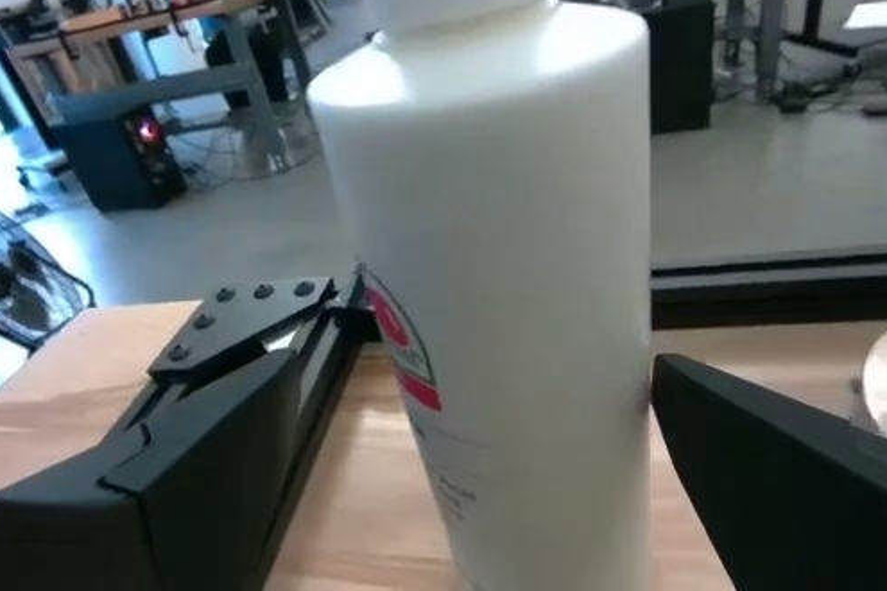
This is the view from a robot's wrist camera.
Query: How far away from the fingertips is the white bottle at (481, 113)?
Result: Around 5.5 centimetres to the white bottle at (481, 113).
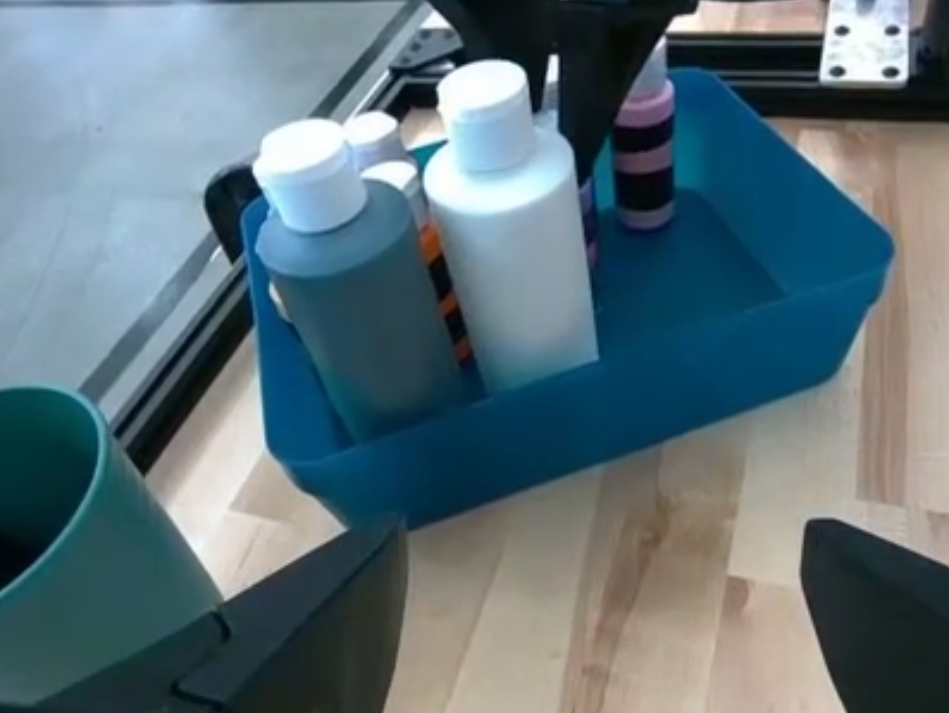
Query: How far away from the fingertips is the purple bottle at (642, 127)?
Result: Around 31.7 centimetres to the purple bottle at (642, 127).
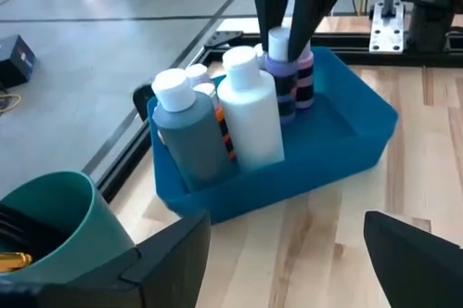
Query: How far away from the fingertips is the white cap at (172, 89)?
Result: Around 15.3 centimetres to the white cap at (172, 89).
